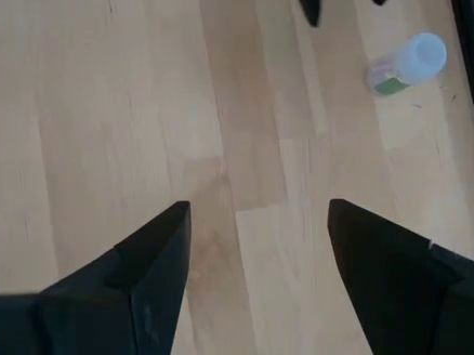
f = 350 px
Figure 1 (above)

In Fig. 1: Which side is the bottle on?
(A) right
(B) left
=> A
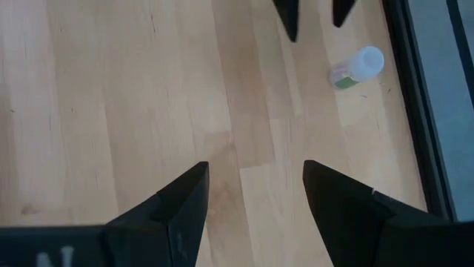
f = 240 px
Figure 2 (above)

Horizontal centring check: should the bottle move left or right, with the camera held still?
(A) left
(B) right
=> A
